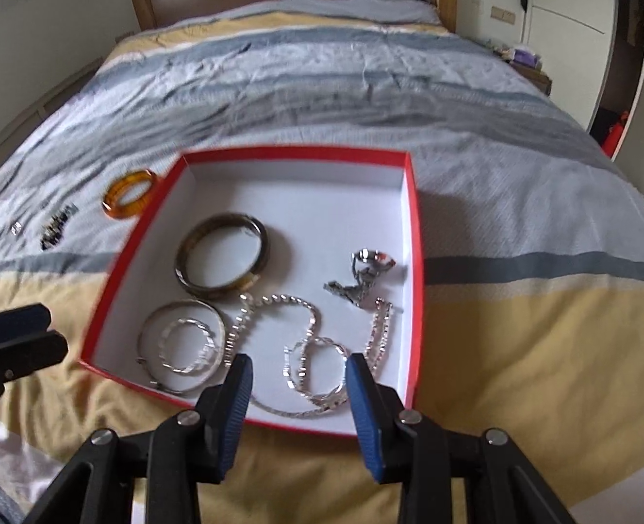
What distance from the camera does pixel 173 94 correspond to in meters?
0.493

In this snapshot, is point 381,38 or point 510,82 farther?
point 381,38

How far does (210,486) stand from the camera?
4.80 inches

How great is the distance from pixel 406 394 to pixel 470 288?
0.098 meters

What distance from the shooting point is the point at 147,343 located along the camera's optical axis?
0.182 meters

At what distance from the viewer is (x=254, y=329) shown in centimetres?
18.8

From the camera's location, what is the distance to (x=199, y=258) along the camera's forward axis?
8.77 inches

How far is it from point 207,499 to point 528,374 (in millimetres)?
210

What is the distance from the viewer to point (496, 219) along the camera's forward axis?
227mm

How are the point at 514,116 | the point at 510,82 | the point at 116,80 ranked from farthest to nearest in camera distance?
the point at 116,80 > the point at 510,82 > the point at 514,116

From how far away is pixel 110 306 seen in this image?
6.83 inches

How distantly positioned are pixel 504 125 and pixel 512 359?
35.5 centimetres

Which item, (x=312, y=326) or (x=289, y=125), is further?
(x=289, y=125)

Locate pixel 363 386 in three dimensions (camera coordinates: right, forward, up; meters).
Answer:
(0.014, 0.093, -0.041)

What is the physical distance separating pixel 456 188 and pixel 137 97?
708 millimetres

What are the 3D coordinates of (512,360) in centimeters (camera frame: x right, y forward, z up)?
(12.6, 15.9, -6.1)

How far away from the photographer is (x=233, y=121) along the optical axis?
364 mm

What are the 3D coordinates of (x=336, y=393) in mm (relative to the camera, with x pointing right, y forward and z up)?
(9, 162, -76)

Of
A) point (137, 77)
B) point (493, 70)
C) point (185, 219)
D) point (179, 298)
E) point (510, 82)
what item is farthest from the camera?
point (137, 77)

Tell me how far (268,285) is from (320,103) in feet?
0.976

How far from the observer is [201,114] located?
398mm

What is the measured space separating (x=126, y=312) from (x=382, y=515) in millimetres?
218

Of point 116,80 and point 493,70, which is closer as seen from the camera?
point 493,70
